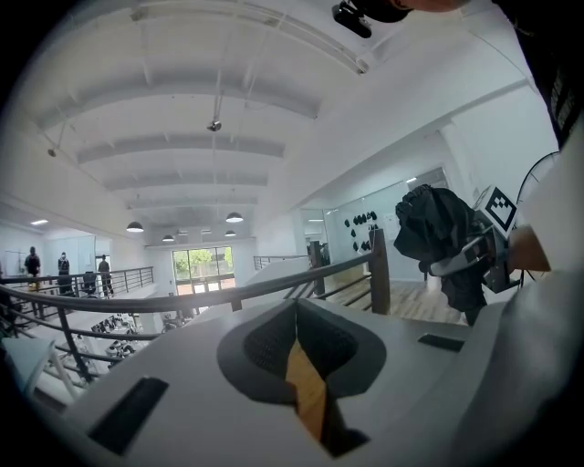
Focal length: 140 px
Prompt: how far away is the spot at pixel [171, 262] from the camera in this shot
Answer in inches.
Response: About 205.0 inches.

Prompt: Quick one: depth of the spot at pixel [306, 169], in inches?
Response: Maybe 99.6 inches.

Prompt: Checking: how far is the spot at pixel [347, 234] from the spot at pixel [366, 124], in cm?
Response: Around 317.8 centimetres, point to point.

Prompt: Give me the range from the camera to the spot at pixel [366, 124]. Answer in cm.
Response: It's roughly 134.1 centimetres from the lens.

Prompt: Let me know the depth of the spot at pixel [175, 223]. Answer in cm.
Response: The depth is 502.6 centimetres.

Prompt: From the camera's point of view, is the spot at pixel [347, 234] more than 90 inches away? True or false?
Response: true

